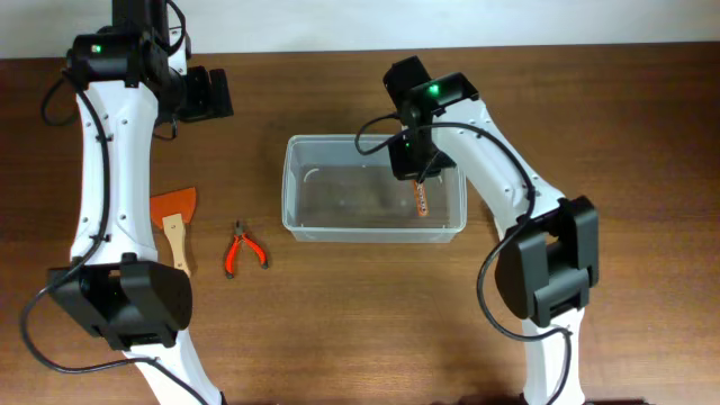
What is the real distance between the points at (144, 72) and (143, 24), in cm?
8.8
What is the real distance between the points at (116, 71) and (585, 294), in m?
0.53
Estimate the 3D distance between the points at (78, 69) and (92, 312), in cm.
23.5
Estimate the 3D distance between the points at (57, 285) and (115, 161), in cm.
12.0
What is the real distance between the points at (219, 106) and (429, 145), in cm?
29.4
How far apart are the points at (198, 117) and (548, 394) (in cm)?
57.5
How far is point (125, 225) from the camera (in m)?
0.47
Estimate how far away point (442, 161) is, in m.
0.80
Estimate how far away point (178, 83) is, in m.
0.63
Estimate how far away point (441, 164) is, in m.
0.80
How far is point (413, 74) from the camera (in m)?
0.70
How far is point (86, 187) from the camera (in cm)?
47.6
